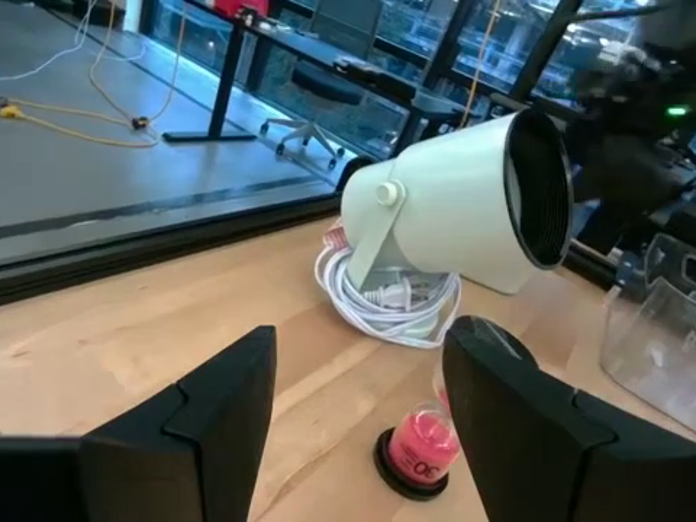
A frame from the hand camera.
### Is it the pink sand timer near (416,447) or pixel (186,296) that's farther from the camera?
pixel (186,296)

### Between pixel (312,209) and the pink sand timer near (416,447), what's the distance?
approximately 0.32 m

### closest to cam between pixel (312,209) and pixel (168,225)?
pixel (168,225)

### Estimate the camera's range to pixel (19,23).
approximately 3.55 m

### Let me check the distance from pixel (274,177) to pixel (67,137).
approximately 1.18 m

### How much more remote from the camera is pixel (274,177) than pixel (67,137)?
approximately 0.60 m

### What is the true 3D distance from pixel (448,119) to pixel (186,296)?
approximately 2.06 m

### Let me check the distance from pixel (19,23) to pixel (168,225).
approximately 4.44 m

